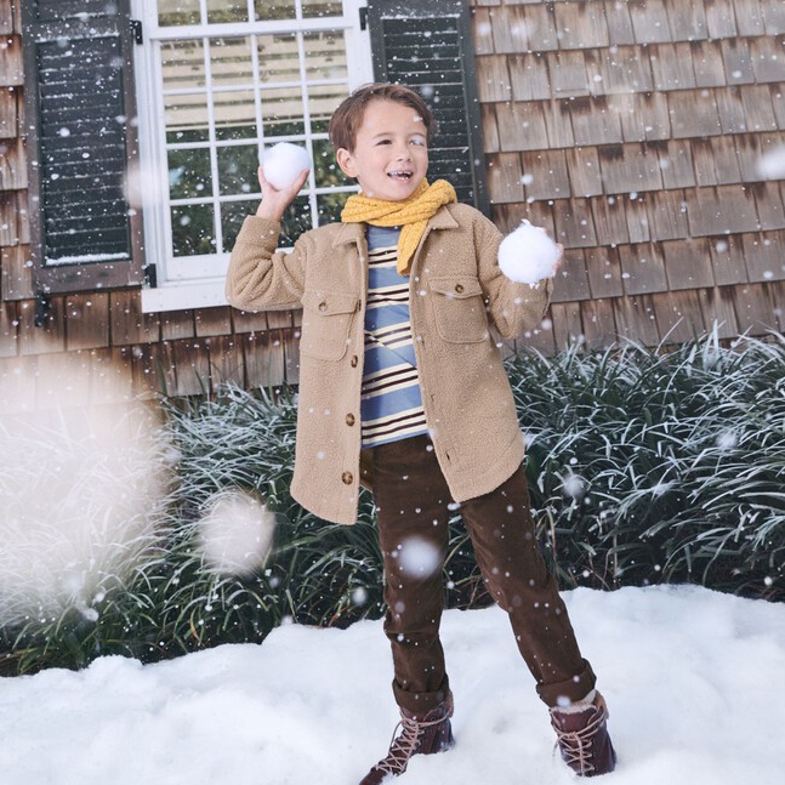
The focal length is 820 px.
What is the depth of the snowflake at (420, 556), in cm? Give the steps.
Edges: (398, 558), (442, 558)
Actual size ≈ 8.8 cm
Size in pixels = 442 - 398 = 44 px
Depth = focal length * actual size / size in pixels = 820 * 8.8 / 44 = 164.0 cm
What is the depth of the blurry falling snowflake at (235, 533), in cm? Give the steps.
Edges: (235, 490), (235, 576)
Actual size ≈ 27.2 cm
Size in pixels = 576 - 490 = 86 px
Depth = focal length * actual size / size in pixels = 820 * 27.2 / 86 = 259.3 cm
